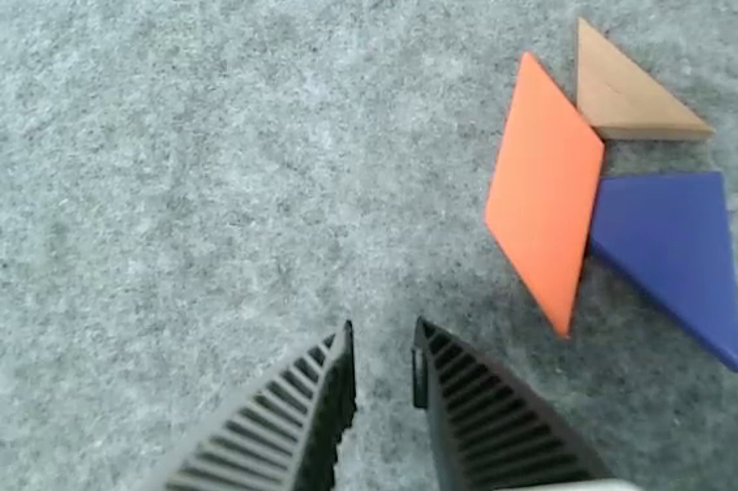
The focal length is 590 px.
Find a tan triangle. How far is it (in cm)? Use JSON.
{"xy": [625, 97], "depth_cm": 15.0}
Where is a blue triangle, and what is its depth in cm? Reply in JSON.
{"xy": [678, 255], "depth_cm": 14.0}
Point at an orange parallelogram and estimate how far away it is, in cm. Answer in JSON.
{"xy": [546, 189], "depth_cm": 15.0}
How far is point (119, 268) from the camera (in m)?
0.176
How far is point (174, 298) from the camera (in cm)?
17.2
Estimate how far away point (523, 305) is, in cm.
15.3
